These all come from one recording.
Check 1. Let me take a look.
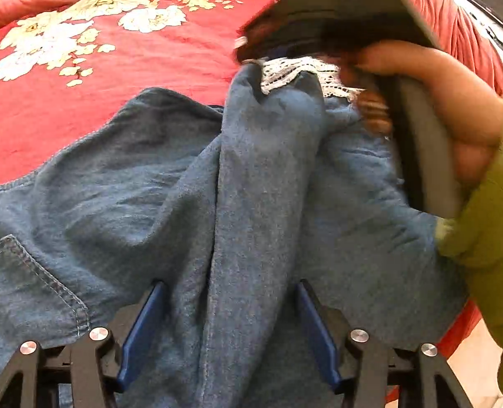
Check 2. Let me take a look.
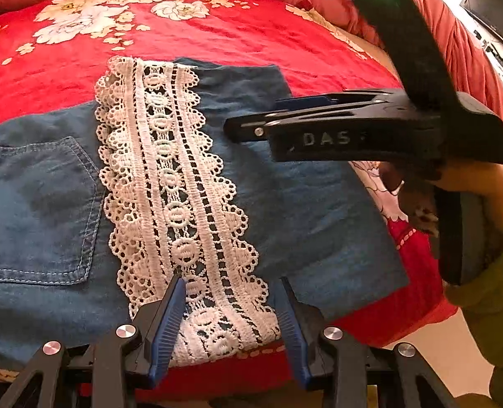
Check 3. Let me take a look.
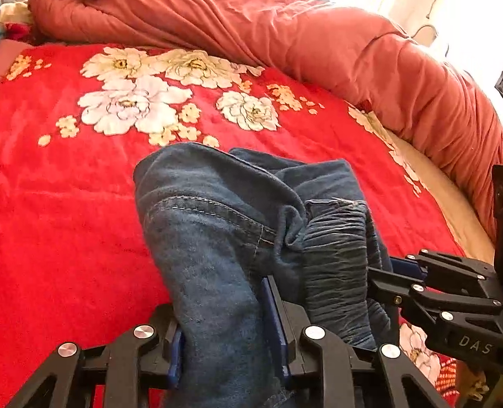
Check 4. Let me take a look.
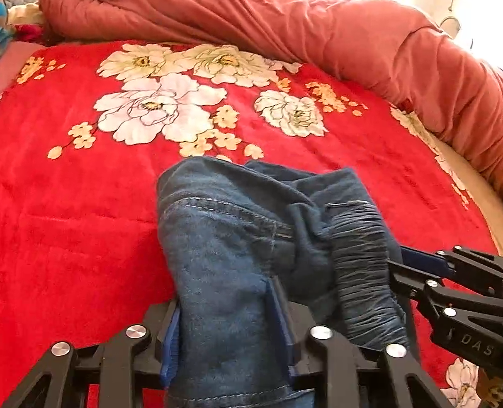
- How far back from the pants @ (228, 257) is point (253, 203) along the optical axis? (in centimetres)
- Point (253, 203) is 2.8 centimeters farther back.
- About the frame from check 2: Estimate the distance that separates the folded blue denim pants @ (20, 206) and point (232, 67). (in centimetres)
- roughly 20.0 centimeters
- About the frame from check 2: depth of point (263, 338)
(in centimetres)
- Roughly 10.7 centimeters from the viewpoint.
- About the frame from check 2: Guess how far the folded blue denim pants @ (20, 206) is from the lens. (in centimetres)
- The folded blue denim pants @ (20, 206) sits about 10.3 centimeters away.
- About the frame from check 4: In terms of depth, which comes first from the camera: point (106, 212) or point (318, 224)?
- Point (318, 224) is nearer the lens.
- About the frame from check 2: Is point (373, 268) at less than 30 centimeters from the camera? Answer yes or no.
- yes
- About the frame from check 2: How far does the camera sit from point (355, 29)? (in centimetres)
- I'd say 58.1 centimeters.
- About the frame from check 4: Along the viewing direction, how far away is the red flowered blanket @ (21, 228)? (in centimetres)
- The depth is 14.5 centimeters.
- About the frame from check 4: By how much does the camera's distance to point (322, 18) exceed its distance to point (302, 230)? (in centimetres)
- About 28.1 centimeters.
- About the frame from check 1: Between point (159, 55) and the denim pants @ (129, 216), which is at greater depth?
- Point (159, 55), it's more distant.
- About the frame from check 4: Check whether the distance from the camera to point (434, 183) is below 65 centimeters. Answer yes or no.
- yes
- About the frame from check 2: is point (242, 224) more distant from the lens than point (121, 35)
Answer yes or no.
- no
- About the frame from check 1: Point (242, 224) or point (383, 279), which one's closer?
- Point (242, 224) is nearer the lens.
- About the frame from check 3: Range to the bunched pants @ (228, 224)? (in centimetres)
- About 11.6 centimeters from the camera.
